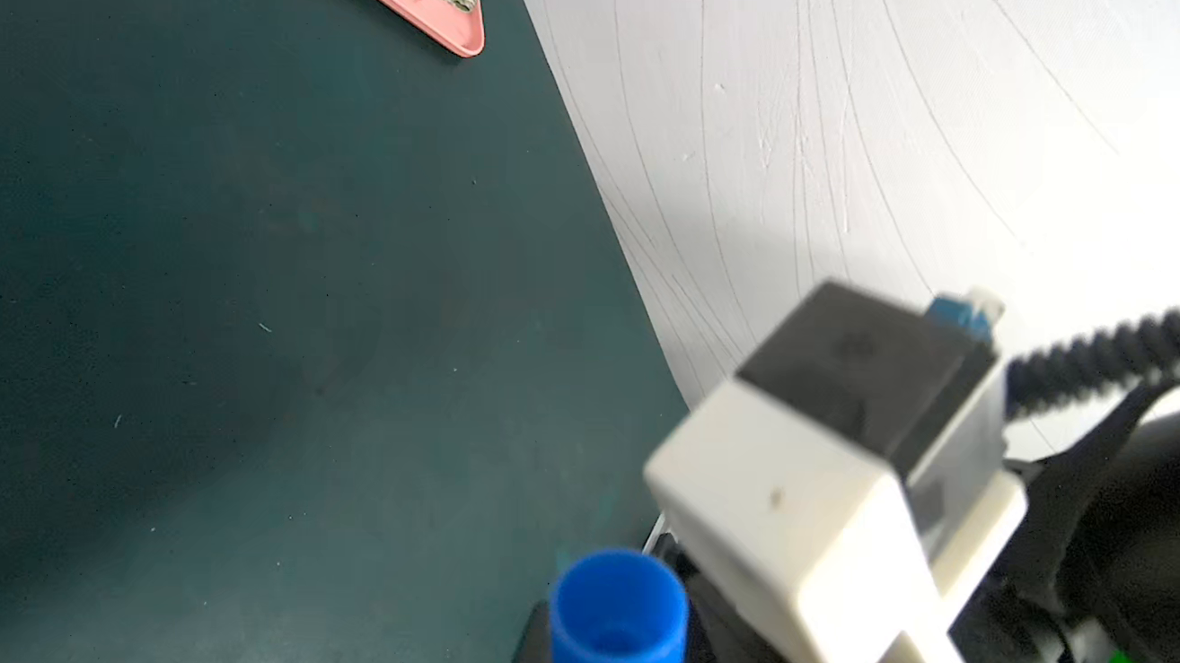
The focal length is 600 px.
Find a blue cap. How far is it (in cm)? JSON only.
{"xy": [616, 606], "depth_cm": 6.9}
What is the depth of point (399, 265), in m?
0.383
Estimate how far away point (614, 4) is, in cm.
64.5
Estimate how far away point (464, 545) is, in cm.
36.3
